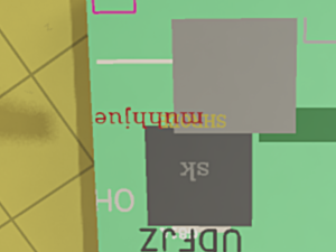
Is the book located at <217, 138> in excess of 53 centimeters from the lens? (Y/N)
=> N.
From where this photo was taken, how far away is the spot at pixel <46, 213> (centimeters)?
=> About 28.2 centimeters.
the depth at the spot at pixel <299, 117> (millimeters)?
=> About 233 millimeters.
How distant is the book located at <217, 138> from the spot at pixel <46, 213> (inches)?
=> About 4.2 inches.
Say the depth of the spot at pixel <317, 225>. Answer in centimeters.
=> About 24.0 centimeters.
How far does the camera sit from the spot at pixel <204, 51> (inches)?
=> About 9.2 inches.
